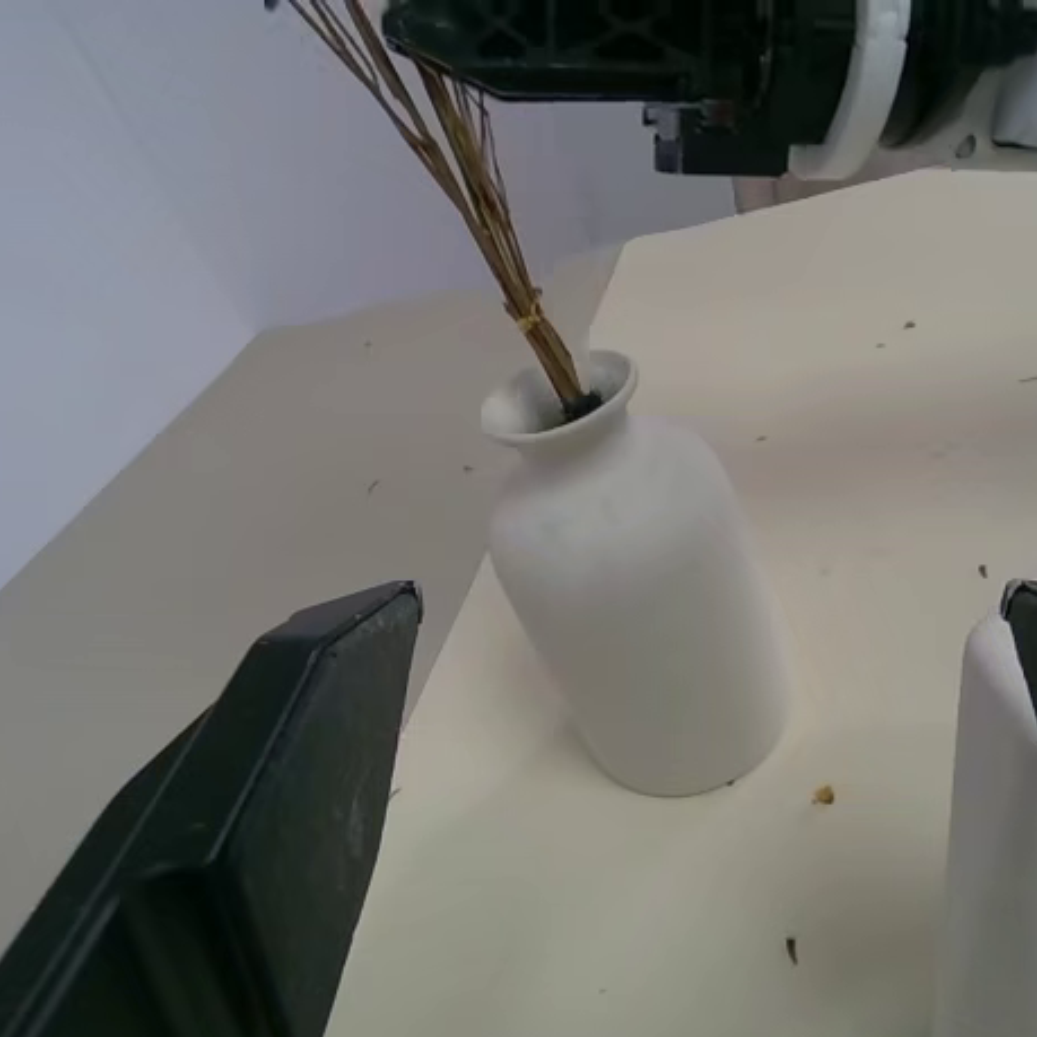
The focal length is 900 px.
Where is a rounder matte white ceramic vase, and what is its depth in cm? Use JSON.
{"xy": [622, 554], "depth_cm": 26.4}
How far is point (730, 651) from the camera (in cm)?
29.9
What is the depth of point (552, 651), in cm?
28.7
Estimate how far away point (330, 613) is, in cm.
8.6
